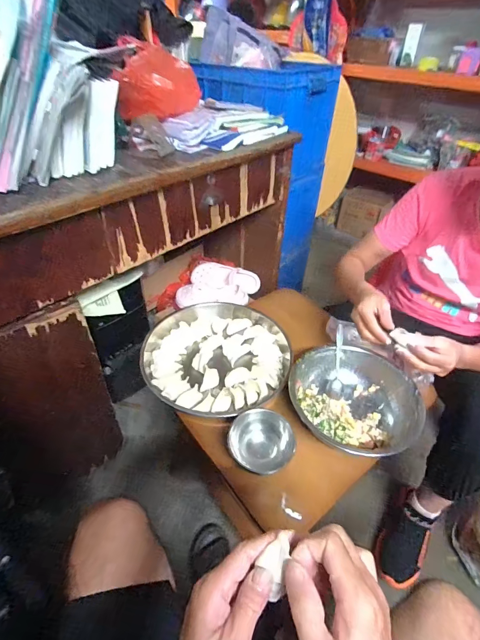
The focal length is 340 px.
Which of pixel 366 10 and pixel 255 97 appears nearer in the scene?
pixel 255 97

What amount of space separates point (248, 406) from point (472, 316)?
0.611 m

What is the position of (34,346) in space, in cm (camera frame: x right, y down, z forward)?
(-40.0, 5.1, 66.1)

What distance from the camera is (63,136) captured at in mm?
593

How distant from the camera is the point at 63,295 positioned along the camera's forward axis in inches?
26.22

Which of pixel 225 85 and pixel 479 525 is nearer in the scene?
pixel 479 525

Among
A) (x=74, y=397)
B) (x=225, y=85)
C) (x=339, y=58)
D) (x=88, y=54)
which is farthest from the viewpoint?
(x=339, y=58)

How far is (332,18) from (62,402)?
2.223 m

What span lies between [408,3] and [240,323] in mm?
2198

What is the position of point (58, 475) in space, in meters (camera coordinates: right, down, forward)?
(-0.421, 0.361, 0.791)

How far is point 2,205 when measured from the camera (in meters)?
0.572

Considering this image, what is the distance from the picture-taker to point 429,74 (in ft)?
5.621

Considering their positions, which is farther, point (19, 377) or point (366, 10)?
point (366, 10)

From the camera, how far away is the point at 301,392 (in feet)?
2.196

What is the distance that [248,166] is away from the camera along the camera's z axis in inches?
34.97

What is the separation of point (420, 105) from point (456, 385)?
6.518 ft

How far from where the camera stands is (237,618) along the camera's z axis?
0.267 metres

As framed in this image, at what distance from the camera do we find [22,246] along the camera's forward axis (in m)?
0.575

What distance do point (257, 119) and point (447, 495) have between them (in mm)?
1018

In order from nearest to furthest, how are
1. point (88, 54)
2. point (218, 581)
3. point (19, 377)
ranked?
point (218, 581) < point (88, 54) < point (19, 377)

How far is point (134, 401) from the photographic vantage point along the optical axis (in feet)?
3.765

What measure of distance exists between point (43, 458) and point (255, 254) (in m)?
0.906

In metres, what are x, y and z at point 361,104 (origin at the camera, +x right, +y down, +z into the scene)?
(0.816, -1.450, 2.282)
